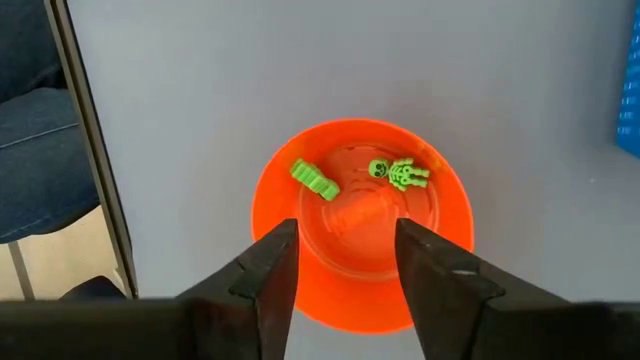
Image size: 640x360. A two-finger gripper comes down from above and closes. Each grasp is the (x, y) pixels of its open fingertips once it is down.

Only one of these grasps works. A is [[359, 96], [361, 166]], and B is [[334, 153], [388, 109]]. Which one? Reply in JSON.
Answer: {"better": "A", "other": "slips"}

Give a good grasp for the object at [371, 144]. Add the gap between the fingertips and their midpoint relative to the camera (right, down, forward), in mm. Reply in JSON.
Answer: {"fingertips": [[341, 208], [360, 101]], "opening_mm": 65, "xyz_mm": [19, -13, 195]}

